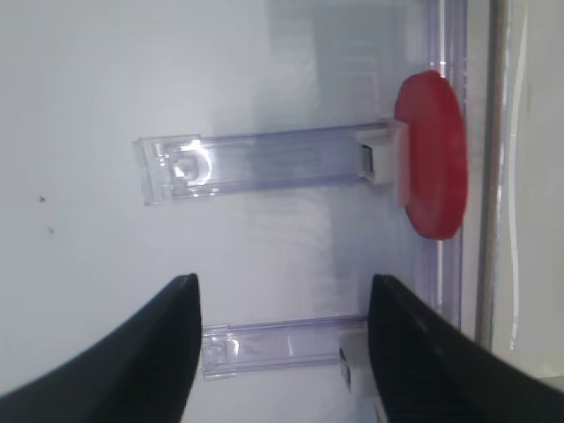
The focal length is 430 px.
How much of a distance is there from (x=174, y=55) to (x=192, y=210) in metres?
0.089

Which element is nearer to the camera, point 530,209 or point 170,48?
point 170,48

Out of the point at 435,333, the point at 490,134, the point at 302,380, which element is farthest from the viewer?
the point at 302,380

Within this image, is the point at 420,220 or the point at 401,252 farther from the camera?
the point at 401,252

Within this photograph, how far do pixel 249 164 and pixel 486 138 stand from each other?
0.140 meters

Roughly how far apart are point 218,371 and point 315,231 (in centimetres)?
11.8

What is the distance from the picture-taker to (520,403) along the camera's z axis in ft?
0.205

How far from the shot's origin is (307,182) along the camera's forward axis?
260 millimetres

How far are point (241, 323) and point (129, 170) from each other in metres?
0.122

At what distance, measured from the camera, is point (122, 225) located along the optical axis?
26.2 centimetres

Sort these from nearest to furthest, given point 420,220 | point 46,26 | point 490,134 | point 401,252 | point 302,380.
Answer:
1. point 420,220
2. point 46,26
3. point 490,134
4. point 401,252
5. point 302,380

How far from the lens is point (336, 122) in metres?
0.250

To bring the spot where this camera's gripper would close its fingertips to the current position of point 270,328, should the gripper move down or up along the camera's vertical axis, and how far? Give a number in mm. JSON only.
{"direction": "down", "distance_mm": 62}

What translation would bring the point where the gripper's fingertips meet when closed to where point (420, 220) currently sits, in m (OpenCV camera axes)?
(0.065, -0.014, 0.086)

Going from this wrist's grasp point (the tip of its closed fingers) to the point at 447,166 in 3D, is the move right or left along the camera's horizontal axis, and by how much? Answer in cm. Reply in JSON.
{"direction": "right", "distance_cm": 6.6}

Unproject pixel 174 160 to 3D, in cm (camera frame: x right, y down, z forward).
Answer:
(-6.4, -1.8, 25.3)

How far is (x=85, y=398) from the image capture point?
0.064 metres

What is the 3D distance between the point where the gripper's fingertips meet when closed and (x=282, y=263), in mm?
155

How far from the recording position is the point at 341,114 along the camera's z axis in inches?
9.81

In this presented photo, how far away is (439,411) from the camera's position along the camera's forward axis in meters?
0.073

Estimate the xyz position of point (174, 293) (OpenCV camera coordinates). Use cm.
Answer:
(-2.5, 2.4, 10.2)

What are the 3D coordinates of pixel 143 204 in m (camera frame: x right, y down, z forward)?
(-0.084, 0.007, 0.259)

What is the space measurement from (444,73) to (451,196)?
9.4 centimetres

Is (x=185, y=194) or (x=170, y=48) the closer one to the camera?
(x=170, y=48)

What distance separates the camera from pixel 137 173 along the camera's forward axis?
25.4cm

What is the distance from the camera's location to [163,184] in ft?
0.842

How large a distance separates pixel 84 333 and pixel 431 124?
0.246 m
